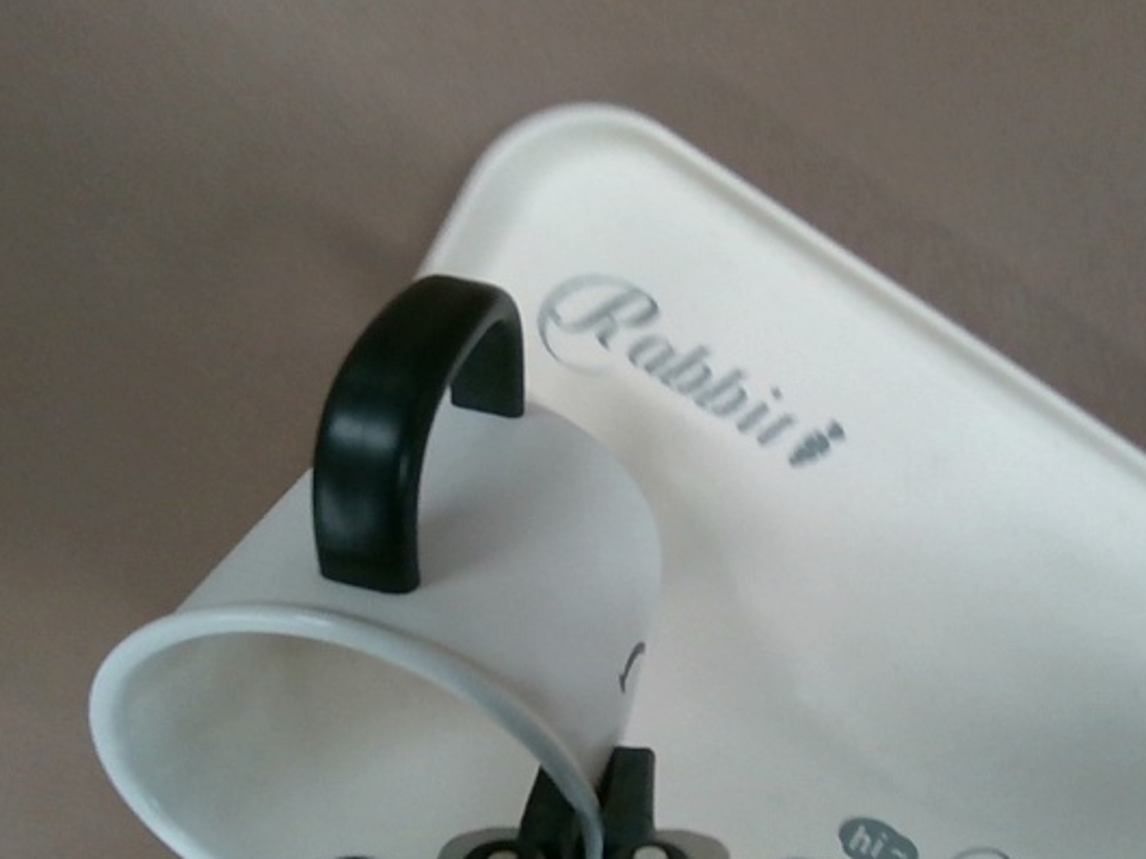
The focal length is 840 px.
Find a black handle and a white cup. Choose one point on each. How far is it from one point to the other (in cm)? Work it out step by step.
Black handle: at (396, 427), depth ≈ 11.6 cm
White cup: at (472, 609), depth ≈ 13.5 cm
Offset in the image plane ≈ 2.8 cm
Depth offset = 13.5 − 11.6 = 1.9 cm
Straight-line distance = √(offset in the image plane² + depth offset²) = √(2.8² + 1.9²) = 3.4 cm
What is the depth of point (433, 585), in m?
0.134
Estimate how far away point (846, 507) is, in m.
0.230
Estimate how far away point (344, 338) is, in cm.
22.5
